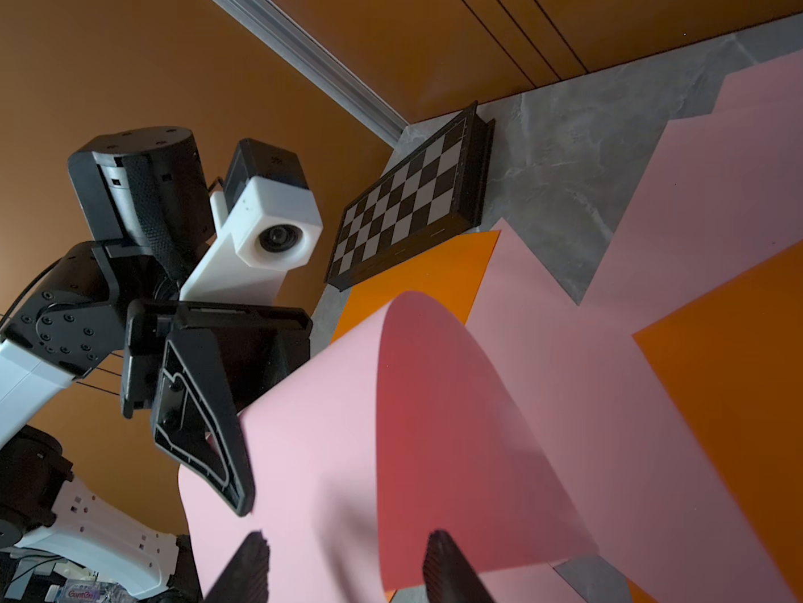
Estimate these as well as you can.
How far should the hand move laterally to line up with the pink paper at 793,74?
right: 0.291 metres
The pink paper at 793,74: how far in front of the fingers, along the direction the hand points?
approximately 0.234 metres
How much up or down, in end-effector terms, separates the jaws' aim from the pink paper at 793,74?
up: 0.117 metres
